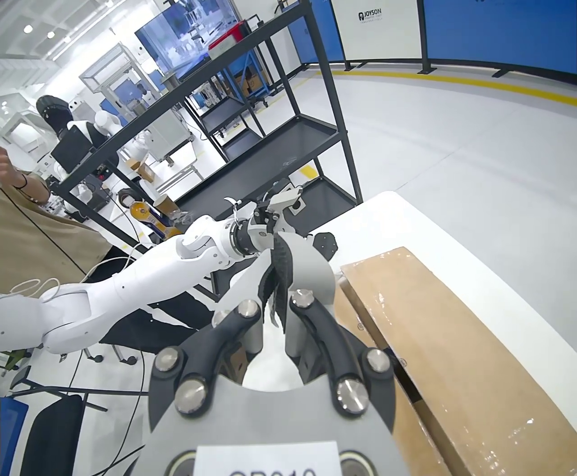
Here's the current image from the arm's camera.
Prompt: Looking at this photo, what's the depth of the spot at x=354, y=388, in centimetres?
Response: Approx. 5.8 centimetres

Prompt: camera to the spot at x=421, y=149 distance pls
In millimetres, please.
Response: Approx. 1519 millimetres

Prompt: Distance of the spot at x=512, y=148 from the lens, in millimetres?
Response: Approx. 1213 millimetres

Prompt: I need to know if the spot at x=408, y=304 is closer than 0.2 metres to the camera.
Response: No

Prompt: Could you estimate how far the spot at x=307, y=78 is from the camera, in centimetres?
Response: Approx. 351.8 centimetres

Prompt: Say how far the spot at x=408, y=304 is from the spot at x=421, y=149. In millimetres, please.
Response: Approx. 1649 millimetres

